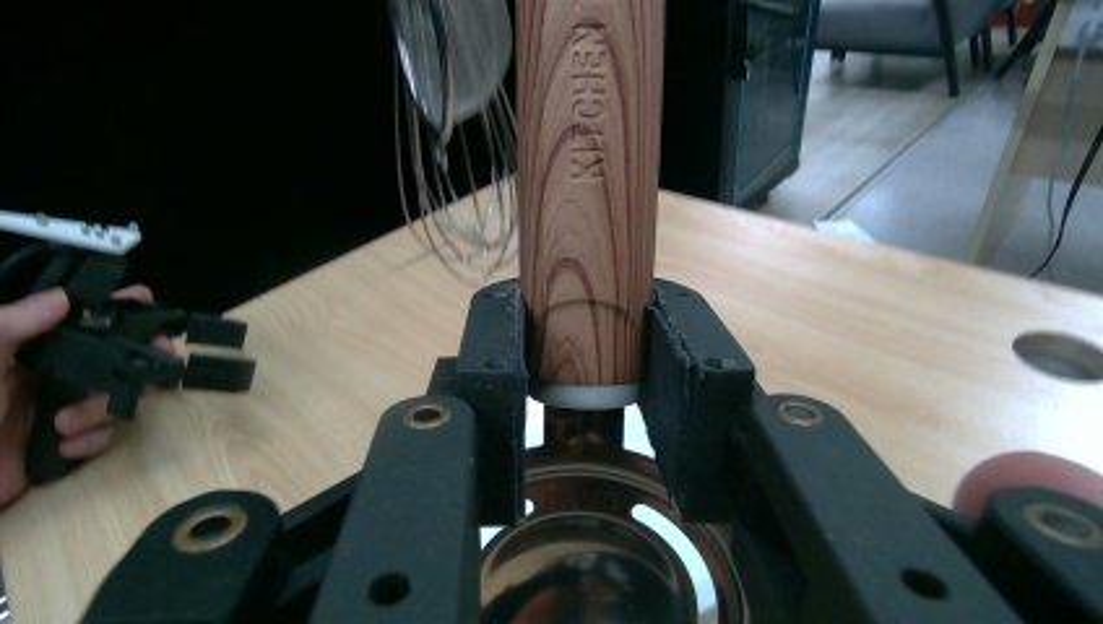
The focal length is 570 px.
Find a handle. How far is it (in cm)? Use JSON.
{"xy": [586, 196], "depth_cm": 9.6}
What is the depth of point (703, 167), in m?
1.553
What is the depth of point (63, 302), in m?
0.322
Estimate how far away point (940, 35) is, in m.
2.457
